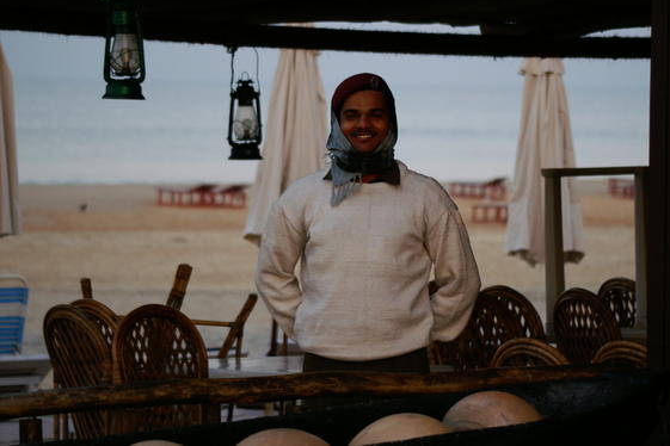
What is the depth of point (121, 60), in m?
9.043
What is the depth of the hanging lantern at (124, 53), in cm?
910.5
